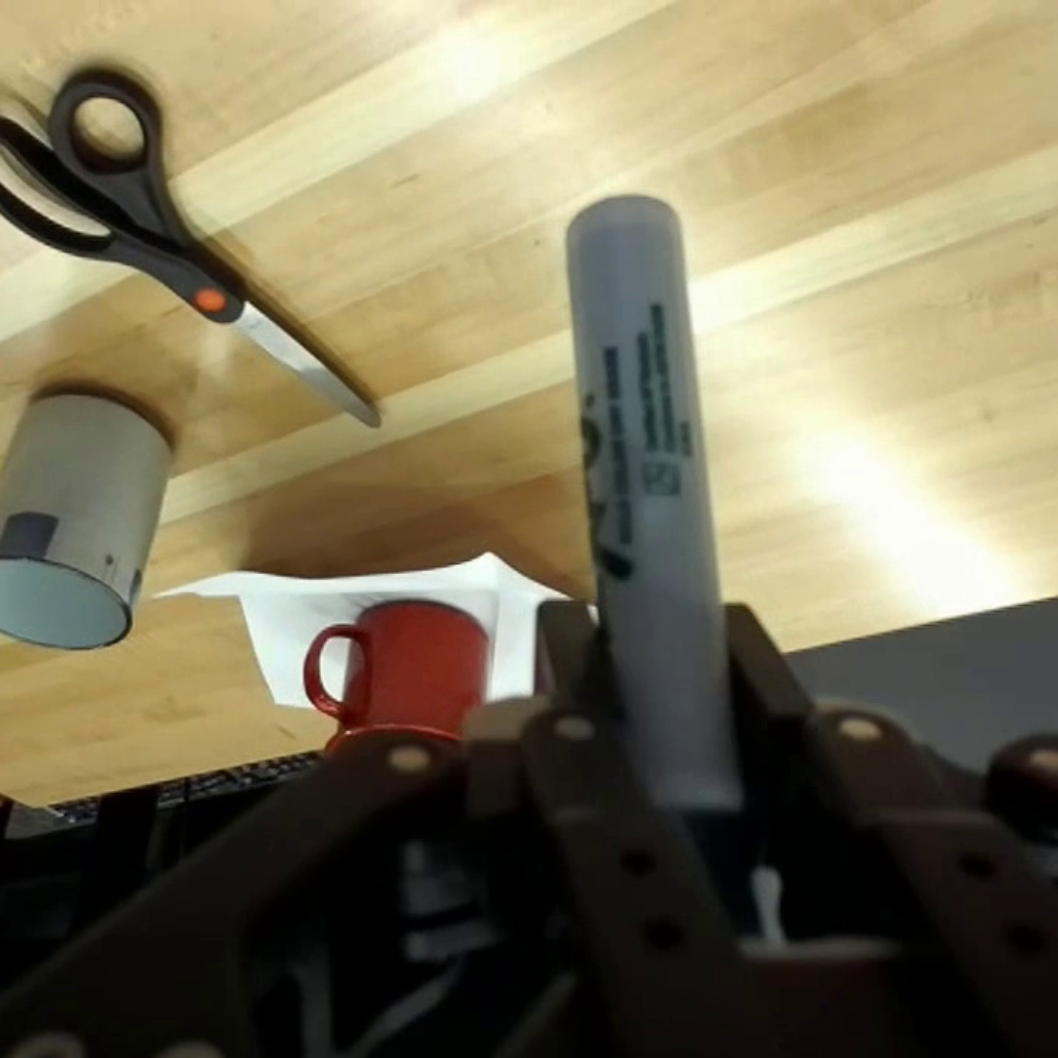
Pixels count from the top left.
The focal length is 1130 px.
Query: The marker or the scissors: which one is nearer the camera?
Result: the marker
Query: what's the real distance the grey cylindrical container at pixel 53,565 to the scissors at pixel 108,187
Roughly is fine.
Result: 14 cm
